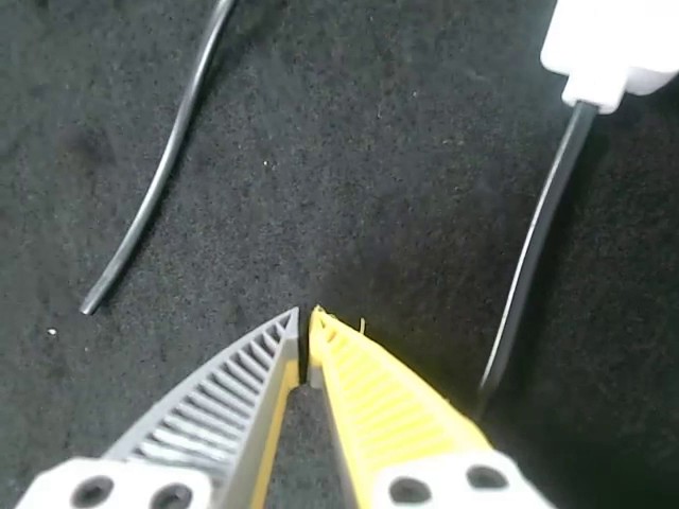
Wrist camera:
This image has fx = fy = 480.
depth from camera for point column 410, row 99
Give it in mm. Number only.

131

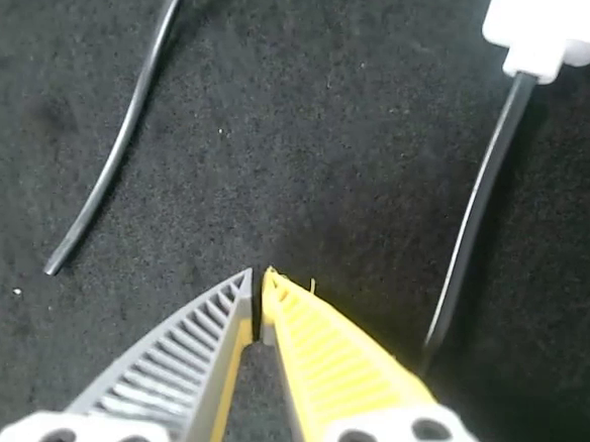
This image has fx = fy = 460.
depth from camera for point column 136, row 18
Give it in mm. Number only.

148

